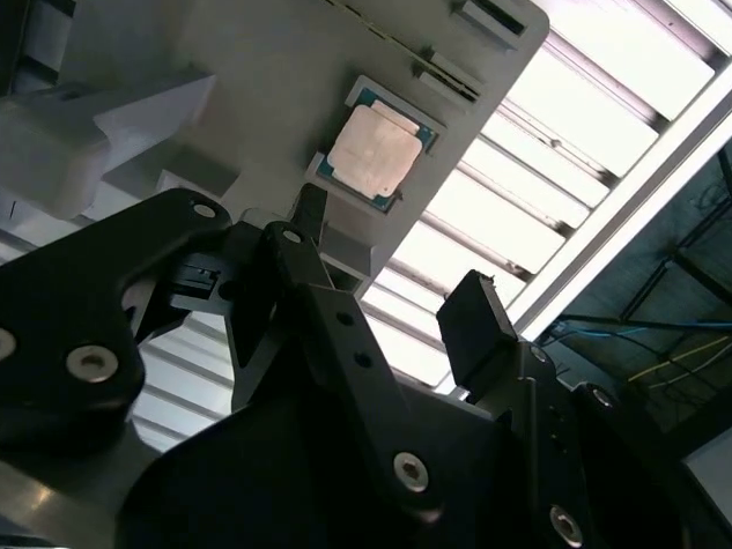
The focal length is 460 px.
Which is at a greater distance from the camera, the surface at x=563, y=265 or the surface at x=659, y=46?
the surface at x=563, y=265
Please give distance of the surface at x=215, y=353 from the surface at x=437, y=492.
approximately 0.316 m
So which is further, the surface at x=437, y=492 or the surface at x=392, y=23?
the surface at x=392, y=23
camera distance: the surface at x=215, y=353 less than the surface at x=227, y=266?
no
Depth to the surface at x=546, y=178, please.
approximately 0.283 m
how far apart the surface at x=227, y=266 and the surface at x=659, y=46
approximately 0.269 m
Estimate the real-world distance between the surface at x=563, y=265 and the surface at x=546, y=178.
approximately 0.064 m
